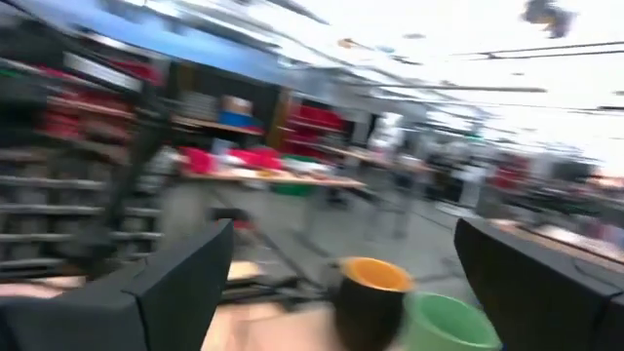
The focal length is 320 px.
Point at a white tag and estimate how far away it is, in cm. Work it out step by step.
Location: (76, 62)
Edge pixels: (64, 58), (141, 87)
Size in the image = √((141 - 64)² + (87 - 58)²) = 82 px
Physical size ≈ 12.4 cm
Distance = focal length × physical size / size in the image = 320 × 12.4 / 82 = 48.4 cm
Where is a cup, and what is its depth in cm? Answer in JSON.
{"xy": [445, 320], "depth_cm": 34.2}
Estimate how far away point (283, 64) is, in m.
5.253
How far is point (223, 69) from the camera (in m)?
4.667
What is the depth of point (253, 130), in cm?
476.4
